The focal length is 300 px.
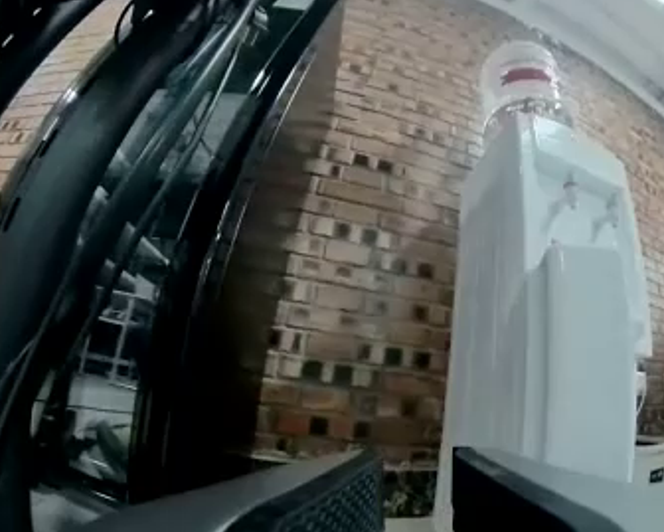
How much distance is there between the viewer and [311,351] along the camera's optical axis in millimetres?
672

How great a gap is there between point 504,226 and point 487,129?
365 millimetres

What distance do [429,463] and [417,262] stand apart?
51.6 cm

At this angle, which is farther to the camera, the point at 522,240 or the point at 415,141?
the point at 415,141

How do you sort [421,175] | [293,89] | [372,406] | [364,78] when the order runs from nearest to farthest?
1. [293,89]
2. [372,406]
3. [421,175]
4. [364,78]

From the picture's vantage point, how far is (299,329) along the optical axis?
2.256ft

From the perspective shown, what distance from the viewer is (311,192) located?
81.4 cm

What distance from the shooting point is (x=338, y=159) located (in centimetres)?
85.7

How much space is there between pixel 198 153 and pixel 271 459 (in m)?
0.587

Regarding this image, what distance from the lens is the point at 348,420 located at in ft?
2.031

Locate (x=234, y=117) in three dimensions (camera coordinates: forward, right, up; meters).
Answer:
(0.362, -0.124, 0.180)

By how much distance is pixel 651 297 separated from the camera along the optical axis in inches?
30.85

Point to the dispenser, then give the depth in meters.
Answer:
[552,305], 0.305 meters

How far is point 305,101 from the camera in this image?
519 mm

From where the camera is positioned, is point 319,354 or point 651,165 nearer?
point 319,354

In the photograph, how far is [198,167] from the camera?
1.094ft

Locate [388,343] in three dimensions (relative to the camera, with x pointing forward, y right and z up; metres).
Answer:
(0.685, 0.130, -0.183)

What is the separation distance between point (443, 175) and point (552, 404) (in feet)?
2.497
